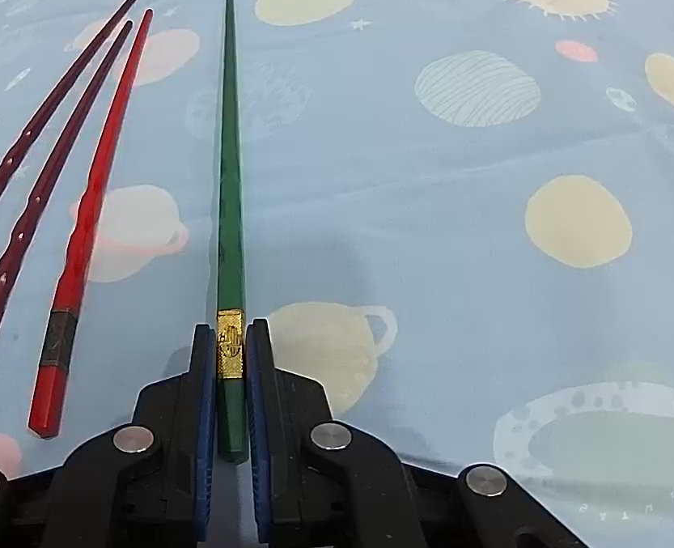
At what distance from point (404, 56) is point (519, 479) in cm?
16.4

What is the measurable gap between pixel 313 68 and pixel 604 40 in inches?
5.44

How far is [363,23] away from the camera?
21.3 centimetres

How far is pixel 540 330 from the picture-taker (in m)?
0.123

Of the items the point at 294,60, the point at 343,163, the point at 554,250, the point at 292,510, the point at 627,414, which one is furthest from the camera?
the point at 294,60

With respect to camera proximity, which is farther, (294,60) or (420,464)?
(294,60)

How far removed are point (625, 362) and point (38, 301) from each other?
176 millimetres

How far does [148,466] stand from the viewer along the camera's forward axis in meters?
0.068

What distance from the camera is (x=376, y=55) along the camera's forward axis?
197mm

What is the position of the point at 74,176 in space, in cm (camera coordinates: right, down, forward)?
(-10.2, -3.7, 17.5)

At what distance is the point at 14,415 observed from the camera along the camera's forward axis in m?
0.121

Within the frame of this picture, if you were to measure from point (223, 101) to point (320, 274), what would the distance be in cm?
9.1

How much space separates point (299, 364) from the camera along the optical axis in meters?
0.126

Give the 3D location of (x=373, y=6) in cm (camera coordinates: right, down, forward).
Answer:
(2.3, -12.9, 22.1)

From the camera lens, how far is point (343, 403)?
120mm

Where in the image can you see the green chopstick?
(231, 176)

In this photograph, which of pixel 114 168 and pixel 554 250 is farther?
pixel 114 168

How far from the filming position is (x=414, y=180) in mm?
157
